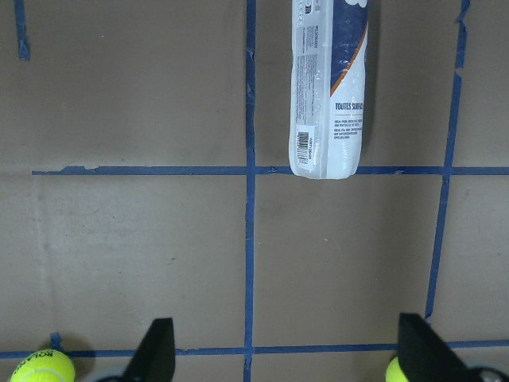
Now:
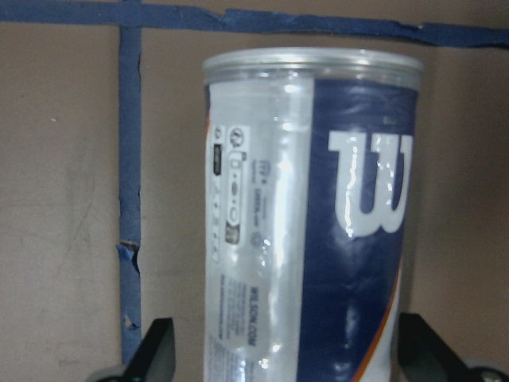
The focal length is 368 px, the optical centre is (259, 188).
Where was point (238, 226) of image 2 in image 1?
[310, 6]
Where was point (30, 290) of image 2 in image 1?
[205, 74]
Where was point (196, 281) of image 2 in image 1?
[279, 68]
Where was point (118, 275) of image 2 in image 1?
[244, 66]
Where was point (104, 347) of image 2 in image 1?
[237, 102]
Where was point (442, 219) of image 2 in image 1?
[390, 35]
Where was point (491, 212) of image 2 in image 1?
[412, 31]
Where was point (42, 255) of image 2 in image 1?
[211, 57]
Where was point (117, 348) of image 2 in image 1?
[243, 103]
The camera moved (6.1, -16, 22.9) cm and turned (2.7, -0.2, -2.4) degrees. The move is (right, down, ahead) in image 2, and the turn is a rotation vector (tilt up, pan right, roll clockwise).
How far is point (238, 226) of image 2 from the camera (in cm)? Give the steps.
In image 1: (310, 6)
Lens distortion: small
Without the rotation = (310, 6) rotated by (-2.7, 0.2, 2.4) degrees = (317, 29)
Disparity in y = 29 - 226 = -197 px
Pixels from centre = 29 - 188 = -159 px
Depth = (focal length × move down - pixels from centre × move ahead) / disparity = (368 × (-16) - (-159) × 22.9) / (-197) = (-5888 - (-3641.1)) / (-197) = -2246.9 / (-197) = 11.4 cm
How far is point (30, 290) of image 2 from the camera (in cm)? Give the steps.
In image 1: (205, 74)
Lens distortion: small
Without the rotation = (205, 74) rotated by (-2.7, 0.2, 2.4) degrees = (211, 91)
Disparity in y = 91 - 290 = -199 px
Pixels from centre = 91 - 188 = -97 px
Depth = (focal length × move down - pixels from centre × move ahead) / disparity = (368 × (-16) - (-97) × 22.9) / (-199) = (-5888 - (-2221.3)) / (-199) = -3666.7 / (-199) = 18.4 cm
